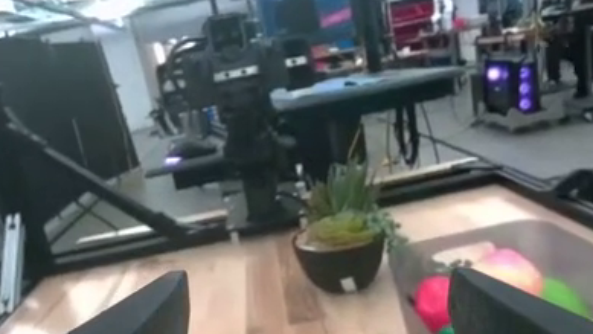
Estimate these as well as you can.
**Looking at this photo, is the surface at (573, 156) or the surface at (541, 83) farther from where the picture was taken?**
The surface at (541, 83)

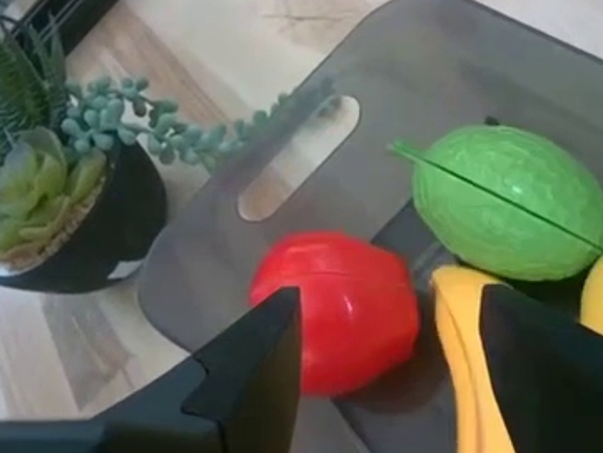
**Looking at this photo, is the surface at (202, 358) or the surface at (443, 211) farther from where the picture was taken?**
The surface at (443, 211)

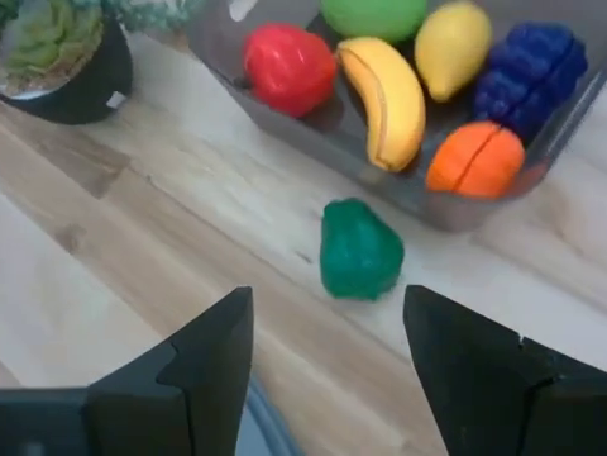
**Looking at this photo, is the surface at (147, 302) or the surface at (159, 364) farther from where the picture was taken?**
The surface at (147, 302)

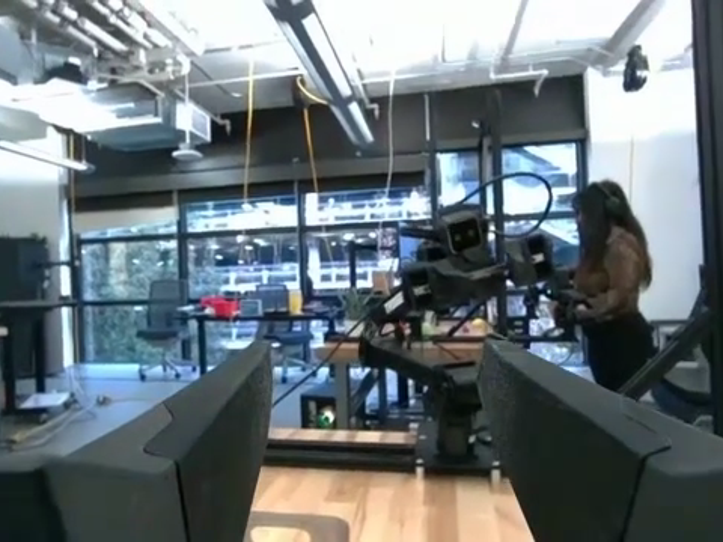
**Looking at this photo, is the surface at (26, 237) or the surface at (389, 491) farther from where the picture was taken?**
The surface at (26, 237)

